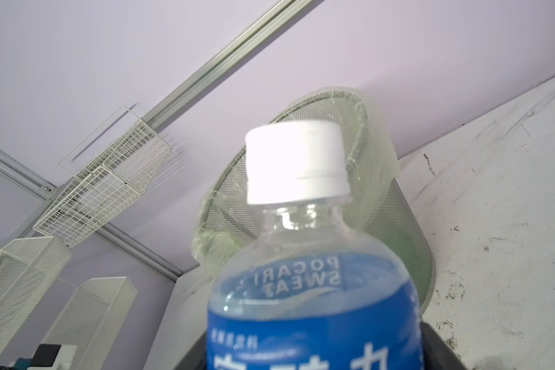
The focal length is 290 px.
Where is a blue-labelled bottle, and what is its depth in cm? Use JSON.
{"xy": [317, 368], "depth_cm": 5.8}
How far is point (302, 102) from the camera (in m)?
0.458
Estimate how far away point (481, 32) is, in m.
0.553
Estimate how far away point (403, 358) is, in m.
0.066
